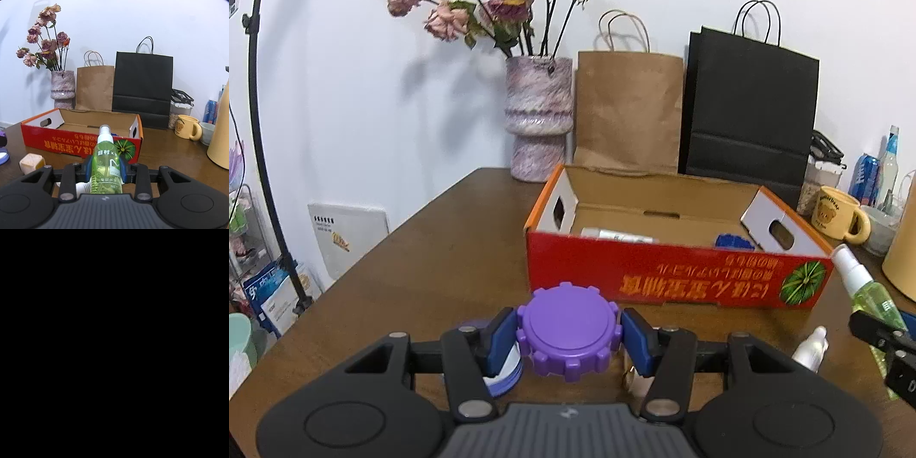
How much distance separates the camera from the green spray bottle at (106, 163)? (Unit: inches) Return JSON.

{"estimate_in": 4.4}

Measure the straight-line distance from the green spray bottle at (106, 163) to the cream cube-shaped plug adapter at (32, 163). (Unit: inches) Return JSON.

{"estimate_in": 7.0}

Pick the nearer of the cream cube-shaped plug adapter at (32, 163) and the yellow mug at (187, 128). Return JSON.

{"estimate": "cream cube-shaped plug adapter"}

